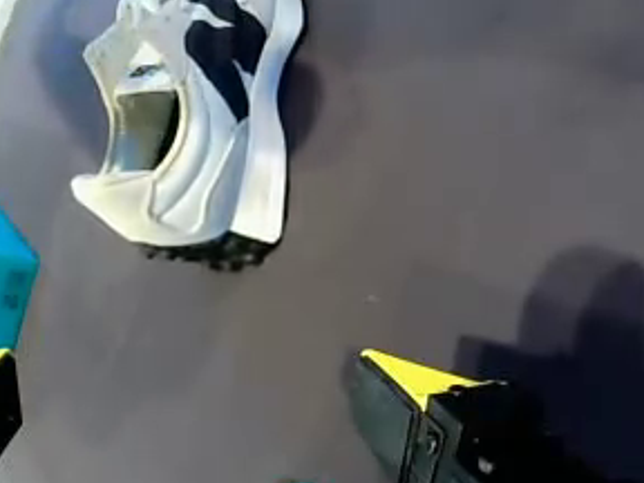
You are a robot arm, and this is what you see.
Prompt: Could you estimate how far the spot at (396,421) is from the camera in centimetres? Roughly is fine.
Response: 10 cm

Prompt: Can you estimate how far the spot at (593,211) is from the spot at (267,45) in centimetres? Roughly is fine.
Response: 23 cm

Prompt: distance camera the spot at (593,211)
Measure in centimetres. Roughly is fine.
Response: 20 cm

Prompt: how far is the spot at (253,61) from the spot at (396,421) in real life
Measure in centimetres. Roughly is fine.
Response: 26 cm

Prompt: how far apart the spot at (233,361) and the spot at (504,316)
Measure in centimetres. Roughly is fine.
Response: 17 cm

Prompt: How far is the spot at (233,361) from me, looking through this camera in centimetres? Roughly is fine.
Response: 30 cm

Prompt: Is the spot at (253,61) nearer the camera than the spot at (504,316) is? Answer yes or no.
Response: No

